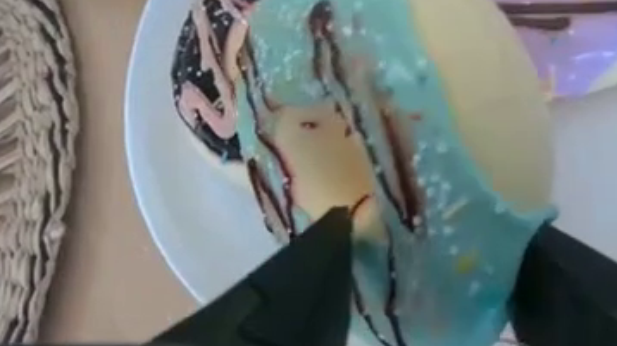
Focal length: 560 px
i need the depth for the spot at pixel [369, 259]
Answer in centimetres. approx. 9.5 cm
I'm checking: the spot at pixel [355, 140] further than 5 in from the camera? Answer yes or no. no
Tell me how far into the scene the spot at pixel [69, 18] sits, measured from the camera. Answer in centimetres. approx. 26.0 cm
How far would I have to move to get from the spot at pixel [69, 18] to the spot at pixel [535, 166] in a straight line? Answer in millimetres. approx. 236 mm
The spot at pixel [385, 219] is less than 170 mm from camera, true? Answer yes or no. yes
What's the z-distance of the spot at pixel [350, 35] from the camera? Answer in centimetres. approx. 8.3 cm
